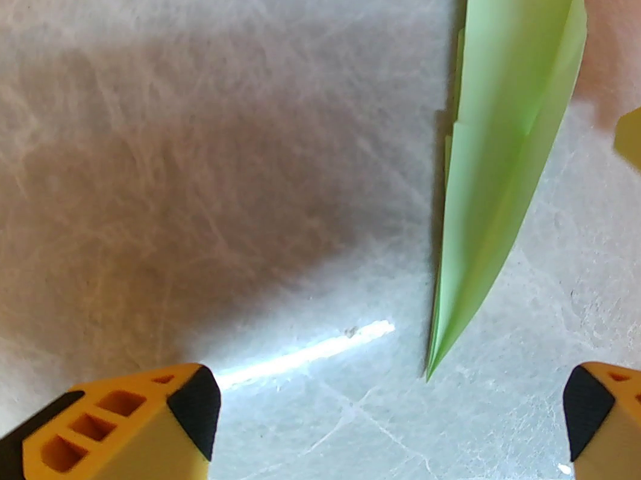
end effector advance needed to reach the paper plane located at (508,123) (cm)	9
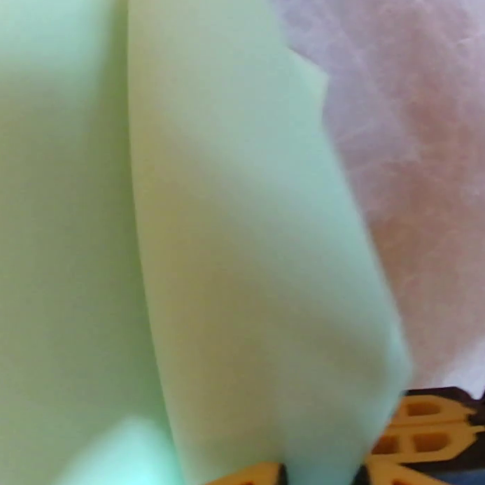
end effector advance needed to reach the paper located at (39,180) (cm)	2
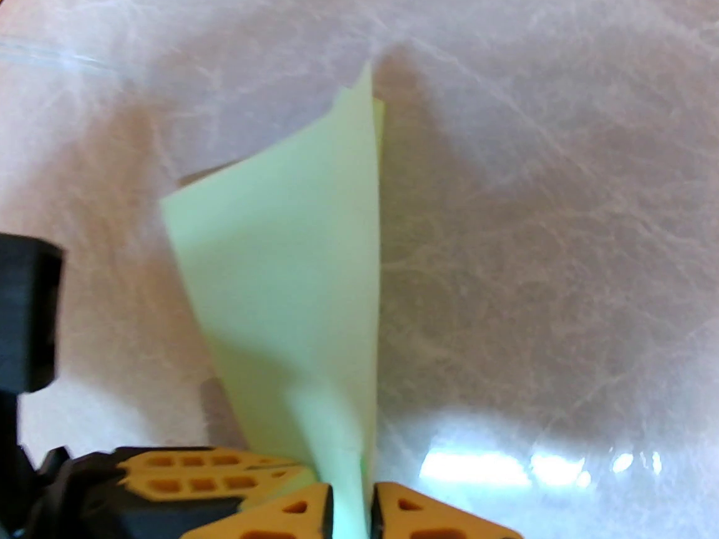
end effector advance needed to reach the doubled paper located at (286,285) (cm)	6
